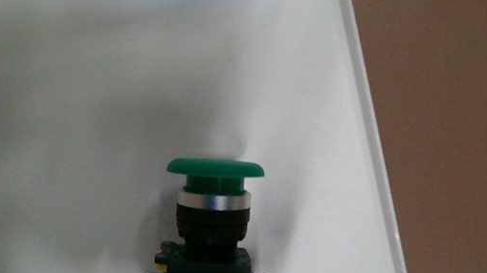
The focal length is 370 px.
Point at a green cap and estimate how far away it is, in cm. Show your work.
Pixel: (211, 176)
Edges: (213, 193), (216, 159)
Size in the image = sqrt((216 - 213)^2 + (193 - 159)^2) = 34 px
Actual size: about 1.3 cm
Depth = focal length * actual size / size in the image = 370 * 1.3 / 34 = 14.1 cm
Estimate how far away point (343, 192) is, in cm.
19.2
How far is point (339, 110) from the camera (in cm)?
19.3
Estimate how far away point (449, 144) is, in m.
0.271
